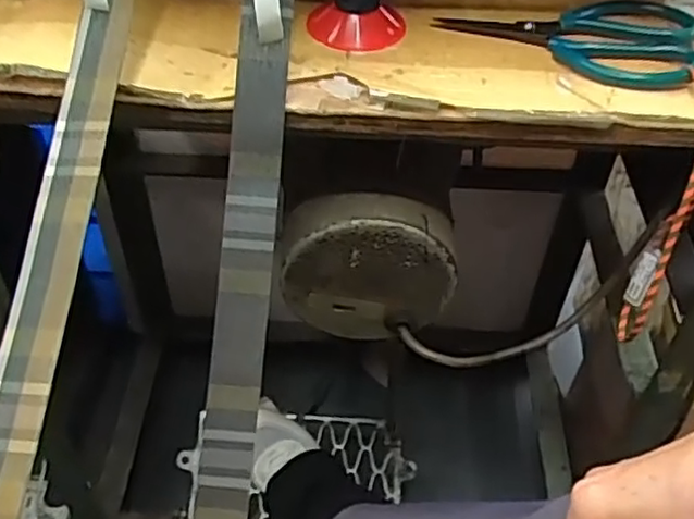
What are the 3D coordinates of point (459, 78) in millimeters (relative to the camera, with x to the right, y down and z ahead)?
(73, -118, 472)

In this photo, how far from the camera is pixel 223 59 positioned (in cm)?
48.2

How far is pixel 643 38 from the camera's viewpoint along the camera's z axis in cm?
48.6

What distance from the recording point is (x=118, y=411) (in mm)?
1122

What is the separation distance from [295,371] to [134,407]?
0.284 meters

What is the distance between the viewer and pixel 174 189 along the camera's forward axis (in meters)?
1.060

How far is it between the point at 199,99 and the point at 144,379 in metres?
0.833

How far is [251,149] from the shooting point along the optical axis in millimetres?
453

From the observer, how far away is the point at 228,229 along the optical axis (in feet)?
1.484

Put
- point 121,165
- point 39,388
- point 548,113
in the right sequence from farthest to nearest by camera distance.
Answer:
point 121,165 > point 548,113 > point 39,388

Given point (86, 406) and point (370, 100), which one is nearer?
point (370, 100)

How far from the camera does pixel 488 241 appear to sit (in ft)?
3.597

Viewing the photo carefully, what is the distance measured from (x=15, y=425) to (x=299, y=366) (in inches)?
37.52

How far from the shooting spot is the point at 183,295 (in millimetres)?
1218

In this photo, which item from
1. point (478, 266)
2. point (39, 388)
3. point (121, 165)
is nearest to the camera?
point (39, 388)

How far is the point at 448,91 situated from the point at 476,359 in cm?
23.5

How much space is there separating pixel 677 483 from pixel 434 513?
0.836 ft

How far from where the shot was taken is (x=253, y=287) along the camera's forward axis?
1.480ft

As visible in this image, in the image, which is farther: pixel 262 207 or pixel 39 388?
pixel 262 207

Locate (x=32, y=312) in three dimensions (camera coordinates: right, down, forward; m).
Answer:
(-0.157, 0.027, 0.368)

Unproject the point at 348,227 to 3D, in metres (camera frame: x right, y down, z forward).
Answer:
(0.001, -0.023, 0.530)

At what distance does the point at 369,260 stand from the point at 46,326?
25.3 centimetres
